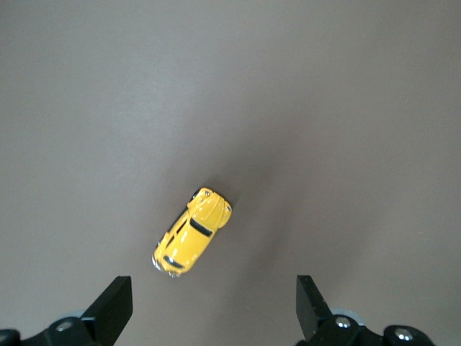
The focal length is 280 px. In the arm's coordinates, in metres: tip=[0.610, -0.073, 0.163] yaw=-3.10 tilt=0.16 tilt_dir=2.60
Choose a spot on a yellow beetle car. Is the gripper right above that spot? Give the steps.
Yellow beetle car: pixel (207, 213)
Spot straight below the gripper: (205, 207)
Offset right in the image ≈ 0.002 m
Offset up in the image ≈ -0.005 m
Image right, in the arm's axes = (cos(yaw), sin(yaw)) = (cos(-3.10), sin(-3.10)) = (-0.999, -0.042)
Image up, in the arm's axes = (-sin(yaw), cos(yaw)) = (0.042, -0.999)
Move = offset right × image right + offset up × image up = 0.002 × (-0.999, -0.042) + (-0.005) × (0.042, -0.999) = (-0.002, 0.005) m
Target = tip + move = (0.610, -0.073) + (-0.002, 0.005) = (0.608, -0.068) m
Length of the move = √((-0.002)² + 0.005²) = 0.005 m
Lined up (within 0.02 m)? 0.005 < 0.02, so yes
